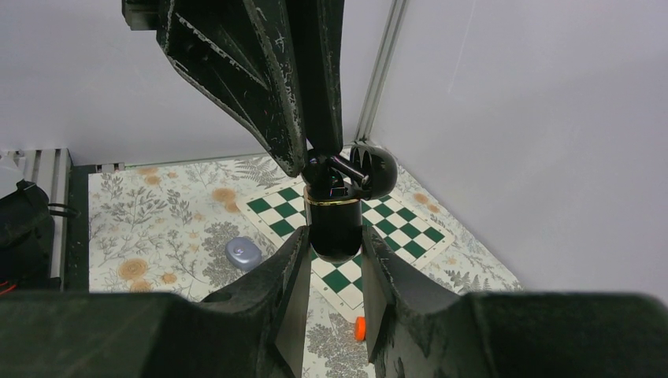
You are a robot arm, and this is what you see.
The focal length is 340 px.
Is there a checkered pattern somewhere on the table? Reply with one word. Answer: Yes
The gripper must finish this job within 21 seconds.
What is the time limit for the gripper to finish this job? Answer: The time limit is 21 seconds.
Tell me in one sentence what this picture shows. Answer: A close-up robot view shows dark gripper fingers and black mechanical parts above a table with a floral-patterned surface and a green-and-white checkered board.
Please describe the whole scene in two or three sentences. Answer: Dark gripper fingers reach in from the bottom toward a black mechanical part hanging from above. Behind them is a table with a pale floral covering, a green-and-white checkered board, a rounded grey-blue object and a small orange item. Plain pale walls fill the background, and another dark object stands at the left.
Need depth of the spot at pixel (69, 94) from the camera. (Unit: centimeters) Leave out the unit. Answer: 63.5
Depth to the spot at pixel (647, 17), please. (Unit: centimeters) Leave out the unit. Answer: 46.2
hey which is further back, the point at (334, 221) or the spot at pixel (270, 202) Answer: spot at pixel (270, 202)
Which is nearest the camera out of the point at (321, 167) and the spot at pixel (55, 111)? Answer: point at (321, 167)
